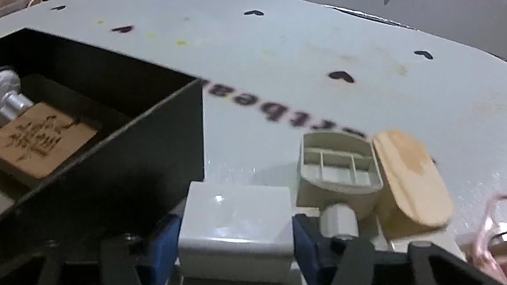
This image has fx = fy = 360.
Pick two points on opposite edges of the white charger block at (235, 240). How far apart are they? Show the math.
True size ≈ 3.9 cm
Endpoints: (233, 281), (239, 185)
Size in the image = √((239 − 233)² + (281 − 185)²) = 96 px
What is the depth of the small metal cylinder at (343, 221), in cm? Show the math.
True size ≈ 1.9 cm
Endpoints: (319, 221), (357, 221)
Size in the image = 357 − 319 = 38 px
Depth = focal length × true size / size in the image = 360 × 1.9 / 38 = 18.0 cm
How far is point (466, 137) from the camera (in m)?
0.268
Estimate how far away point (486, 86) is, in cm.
35.9
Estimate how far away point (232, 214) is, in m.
0.132
